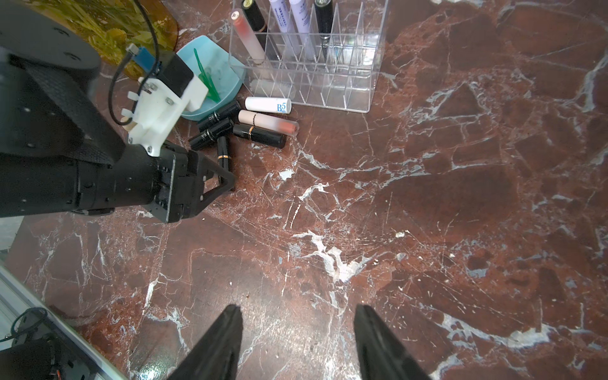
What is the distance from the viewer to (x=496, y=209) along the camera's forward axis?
222mm

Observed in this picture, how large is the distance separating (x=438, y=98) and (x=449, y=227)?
143 millimetres

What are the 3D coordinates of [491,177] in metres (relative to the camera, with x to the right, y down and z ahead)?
(0.208, -0.014, 0.228)

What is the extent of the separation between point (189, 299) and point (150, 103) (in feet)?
0.81

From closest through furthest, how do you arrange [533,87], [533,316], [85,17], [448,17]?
[533,316] < [533,87] < [448,17] < [85,17]

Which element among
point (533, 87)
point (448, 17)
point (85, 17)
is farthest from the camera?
point (85, 17)

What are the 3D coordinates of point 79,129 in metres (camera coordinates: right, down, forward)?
(-0.145, -0.039, 0.143)

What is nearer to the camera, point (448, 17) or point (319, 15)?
point (319, 15)

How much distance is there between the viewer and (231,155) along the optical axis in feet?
1.08

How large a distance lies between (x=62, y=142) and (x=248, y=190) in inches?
7.60

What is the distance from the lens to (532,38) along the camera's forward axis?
23.9 centimetres

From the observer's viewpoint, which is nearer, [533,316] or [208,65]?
[533,316]

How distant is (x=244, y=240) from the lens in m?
0.30

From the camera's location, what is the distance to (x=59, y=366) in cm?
33.7

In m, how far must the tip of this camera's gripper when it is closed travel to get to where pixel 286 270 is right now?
0.18

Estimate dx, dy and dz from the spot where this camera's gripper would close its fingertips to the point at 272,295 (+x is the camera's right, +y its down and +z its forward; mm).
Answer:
(-32, 73, 178)

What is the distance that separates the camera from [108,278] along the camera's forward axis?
357 mm

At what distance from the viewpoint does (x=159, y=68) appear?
0.20 m

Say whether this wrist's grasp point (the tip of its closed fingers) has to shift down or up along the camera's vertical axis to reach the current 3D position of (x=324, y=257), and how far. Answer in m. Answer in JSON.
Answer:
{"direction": "down", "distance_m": 0.026}

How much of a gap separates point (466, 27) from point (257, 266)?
1.261 ft

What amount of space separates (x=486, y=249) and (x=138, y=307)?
1.525 ft

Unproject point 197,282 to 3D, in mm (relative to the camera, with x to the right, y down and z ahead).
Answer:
(-143, 122, 307)

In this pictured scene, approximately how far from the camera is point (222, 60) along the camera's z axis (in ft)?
1.20

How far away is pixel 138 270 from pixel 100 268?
88 mm

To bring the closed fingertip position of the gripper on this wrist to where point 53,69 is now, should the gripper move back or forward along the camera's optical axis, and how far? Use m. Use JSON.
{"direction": "forward", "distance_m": 0.018}

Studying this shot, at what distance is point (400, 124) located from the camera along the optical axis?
0.27 metres

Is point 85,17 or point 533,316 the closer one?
point 533,316
